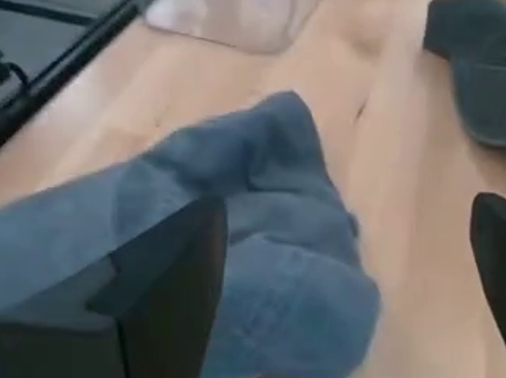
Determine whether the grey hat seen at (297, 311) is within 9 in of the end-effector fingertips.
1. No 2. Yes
2

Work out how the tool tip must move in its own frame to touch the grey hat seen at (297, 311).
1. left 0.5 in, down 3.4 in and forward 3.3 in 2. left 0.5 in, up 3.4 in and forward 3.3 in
1

